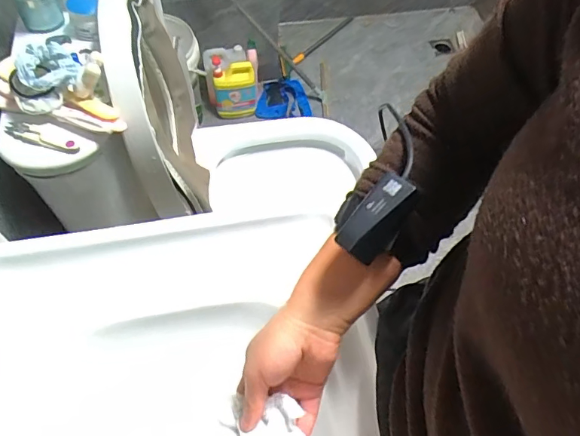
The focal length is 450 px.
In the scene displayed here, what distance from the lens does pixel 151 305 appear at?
49.4cm

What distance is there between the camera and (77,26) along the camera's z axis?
27.51 inches

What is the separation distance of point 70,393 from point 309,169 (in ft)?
2.730

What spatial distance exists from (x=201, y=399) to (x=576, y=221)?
1.509ft

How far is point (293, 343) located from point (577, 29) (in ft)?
0.912

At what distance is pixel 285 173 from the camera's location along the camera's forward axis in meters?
1.196

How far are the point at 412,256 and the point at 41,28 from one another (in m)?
0.689

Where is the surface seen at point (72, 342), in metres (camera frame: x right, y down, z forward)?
(-0.226, 0.130, 0.471)

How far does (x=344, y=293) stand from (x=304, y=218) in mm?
170

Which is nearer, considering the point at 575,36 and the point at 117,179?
the point at 575,36

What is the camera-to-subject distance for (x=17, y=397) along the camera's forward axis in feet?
1.460

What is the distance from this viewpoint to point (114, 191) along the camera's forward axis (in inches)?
26.63

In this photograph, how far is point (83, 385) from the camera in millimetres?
474

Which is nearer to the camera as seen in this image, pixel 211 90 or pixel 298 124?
pixel 298 124

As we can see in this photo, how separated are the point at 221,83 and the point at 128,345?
119.3 cm

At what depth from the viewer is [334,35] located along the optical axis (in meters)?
1.941

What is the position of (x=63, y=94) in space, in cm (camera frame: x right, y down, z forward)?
(-30.8, -16.8, 61.7)

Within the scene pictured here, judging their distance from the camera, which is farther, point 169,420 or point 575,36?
point 169,420

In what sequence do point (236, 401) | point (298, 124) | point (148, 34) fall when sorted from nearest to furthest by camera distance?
point (236, 401)
point (148, 34)
point (298, 124)

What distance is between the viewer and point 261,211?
1.227 metres

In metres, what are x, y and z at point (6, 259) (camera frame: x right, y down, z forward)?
(-0.297, 0.044, 0.475)

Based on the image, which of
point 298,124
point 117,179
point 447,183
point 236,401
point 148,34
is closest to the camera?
point 447,183

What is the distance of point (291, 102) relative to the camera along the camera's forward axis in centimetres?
174.6
